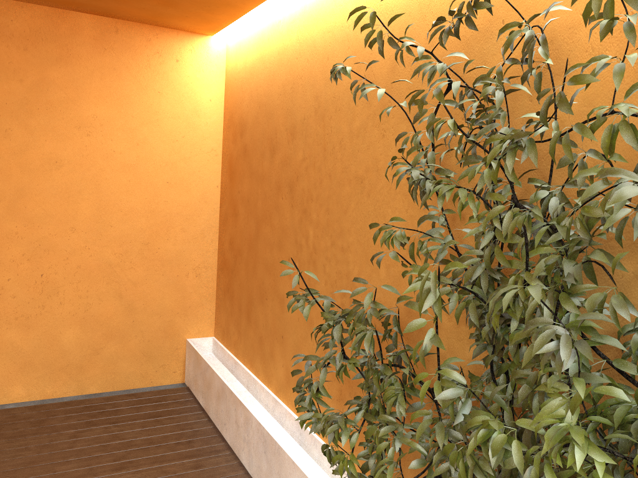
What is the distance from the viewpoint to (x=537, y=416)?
48.0 inches

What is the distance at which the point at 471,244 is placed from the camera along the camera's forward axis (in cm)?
209

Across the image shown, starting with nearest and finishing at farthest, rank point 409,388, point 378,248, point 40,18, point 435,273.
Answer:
point 435,273 → point 409,388 → point 378,248 → point 40,18

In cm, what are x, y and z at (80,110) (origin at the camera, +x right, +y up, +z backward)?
(-183, 99, -423)

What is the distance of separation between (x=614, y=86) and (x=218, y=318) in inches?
153

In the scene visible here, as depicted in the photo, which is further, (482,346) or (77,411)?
(77,411)

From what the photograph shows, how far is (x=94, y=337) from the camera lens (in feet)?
14.7

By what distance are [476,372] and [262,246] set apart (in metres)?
2.17

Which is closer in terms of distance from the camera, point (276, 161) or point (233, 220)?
point (276, 161)

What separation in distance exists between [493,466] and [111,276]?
3837 mm

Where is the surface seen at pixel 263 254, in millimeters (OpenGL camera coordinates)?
(-392, -109, -3932)

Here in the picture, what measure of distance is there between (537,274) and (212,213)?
378 cm

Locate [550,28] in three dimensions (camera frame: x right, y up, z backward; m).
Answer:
(0.75, 0.68, -1.78)

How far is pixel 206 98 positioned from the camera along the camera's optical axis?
184 inches

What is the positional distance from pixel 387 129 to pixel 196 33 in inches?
105

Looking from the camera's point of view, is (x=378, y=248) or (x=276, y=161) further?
(x=276, y=161)

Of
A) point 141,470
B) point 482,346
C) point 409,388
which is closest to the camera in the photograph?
point 482,346

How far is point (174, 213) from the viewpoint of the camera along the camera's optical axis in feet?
15.3

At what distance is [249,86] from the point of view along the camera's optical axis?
13.8 ft

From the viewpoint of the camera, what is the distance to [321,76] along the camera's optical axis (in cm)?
317

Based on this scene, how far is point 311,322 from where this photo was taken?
10.7ft

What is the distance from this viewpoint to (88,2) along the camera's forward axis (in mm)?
3865

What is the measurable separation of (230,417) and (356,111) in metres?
2.27
